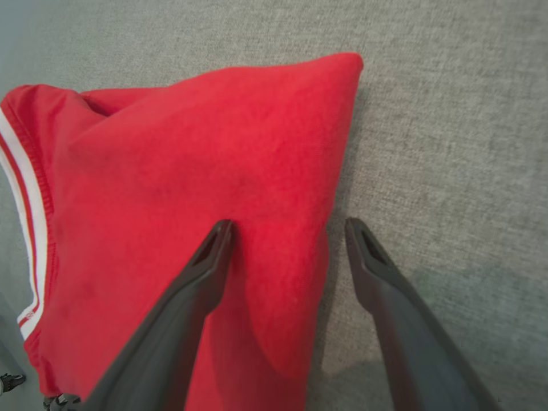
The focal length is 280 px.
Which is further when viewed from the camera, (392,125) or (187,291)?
(392,125)

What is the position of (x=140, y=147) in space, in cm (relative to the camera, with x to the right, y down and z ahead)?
(-5.8, -2.5, 12.2)

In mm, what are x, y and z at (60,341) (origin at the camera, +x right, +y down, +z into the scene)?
(-117, 75, 152)

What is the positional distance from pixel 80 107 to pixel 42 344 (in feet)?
0.448

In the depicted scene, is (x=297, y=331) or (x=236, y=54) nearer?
(x=297, y=331)

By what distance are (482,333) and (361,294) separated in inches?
1.53

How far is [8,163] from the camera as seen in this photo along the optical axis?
0.158 m

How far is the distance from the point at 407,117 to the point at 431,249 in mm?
48

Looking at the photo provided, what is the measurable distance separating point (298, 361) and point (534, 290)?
75mm

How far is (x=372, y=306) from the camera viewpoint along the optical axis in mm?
78

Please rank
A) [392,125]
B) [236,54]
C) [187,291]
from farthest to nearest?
[236,54]
[392,125]
[187,291]

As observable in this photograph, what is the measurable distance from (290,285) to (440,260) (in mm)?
50

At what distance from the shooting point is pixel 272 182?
0.100 metres

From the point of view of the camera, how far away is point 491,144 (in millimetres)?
88

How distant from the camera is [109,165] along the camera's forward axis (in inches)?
5.20

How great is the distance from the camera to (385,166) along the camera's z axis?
0.103 meters

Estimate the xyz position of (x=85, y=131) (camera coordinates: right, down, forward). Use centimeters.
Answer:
(-9.2, -3.6, 13.7)

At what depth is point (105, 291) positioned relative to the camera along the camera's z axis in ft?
0.453

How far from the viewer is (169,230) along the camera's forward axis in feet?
0.411

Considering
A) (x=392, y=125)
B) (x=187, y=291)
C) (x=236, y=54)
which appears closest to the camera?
(x=187, y=291)

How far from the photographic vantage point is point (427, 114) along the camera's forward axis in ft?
0.323

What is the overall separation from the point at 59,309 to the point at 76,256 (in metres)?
0.034
